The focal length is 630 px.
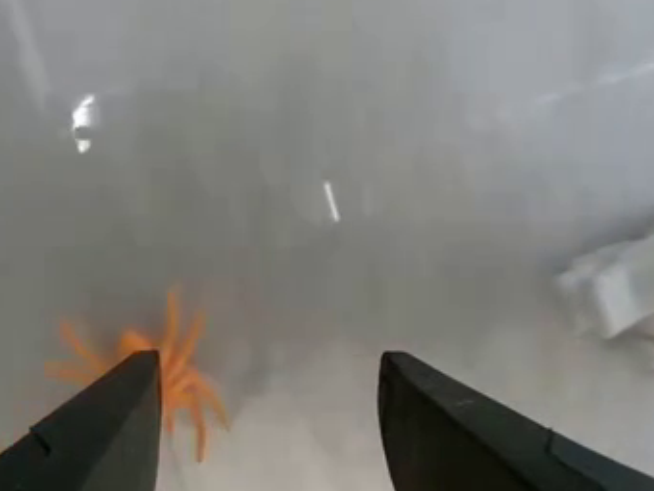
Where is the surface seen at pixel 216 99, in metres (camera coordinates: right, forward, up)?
(-0.020, 0.111, 0.026)

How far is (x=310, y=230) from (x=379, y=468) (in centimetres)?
5.1

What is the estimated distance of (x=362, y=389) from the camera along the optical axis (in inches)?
4.89

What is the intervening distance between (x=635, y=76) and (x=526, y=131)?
0.076 ft

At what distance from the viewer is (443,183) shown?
123 mm

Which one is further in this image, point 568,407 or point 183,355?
point 568,407

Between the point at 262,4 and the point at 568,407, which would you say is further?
the point at 568,407

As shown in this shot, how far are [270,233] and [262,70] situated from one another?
1.14 inches

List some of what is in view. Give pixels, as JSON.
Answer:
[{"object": "orange spider trinket", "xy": [158, 366]}]

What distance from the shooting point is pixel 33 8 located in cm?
10.1

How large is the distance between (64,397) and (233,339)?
34mm

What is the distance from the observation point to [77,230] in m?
0.11

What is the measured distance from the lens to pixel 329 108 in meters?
0.12

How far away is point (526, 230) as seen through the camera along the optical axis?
0.13m

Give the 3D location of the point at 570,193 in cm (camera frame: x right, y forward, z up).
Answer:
(4.5, 12.9, 1.0)

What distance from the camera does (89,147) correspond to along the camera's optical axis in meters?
0.11

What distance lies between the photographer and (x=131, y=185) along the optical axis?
109 millimetres
